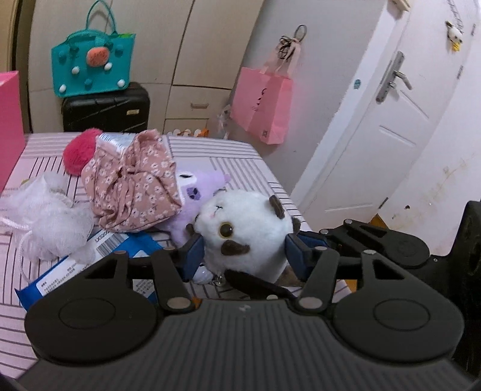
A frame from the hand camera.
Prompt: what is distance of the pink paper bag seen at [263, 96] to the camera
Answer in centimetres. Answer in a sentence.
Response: From the lens, the pink paper bag seen at [263, 96] is about 83.7 cm away.

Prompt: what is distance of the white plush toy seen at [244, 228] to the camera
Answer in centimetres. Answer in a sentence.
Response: From the lens, the white plush toy seen at [244, 228] is about 14.3 cm away.

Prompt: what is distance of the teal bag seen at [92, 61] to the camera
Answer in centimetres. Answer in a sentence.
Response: From the lens, the teal bag seen at [92, 61] is about 51.3 cm away.

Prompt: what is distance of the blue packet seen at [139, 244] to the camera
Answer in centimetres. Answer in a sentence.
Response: From the lens, the blue packet seen at [139, 244] is about 15.9 cm away.

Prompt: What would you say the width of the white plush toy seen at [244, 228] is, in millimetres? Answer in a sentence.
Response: The true width of the white plush toy seen at [244, 228] is 63 mm.

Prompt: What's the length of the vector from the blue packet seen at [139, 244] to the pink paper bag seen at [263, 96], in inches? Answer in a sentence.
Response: Measured in 3D, the distance from the blue packet seen at [139, 244] to the pink paper bag seen at [263, 96] is 31.6 in.

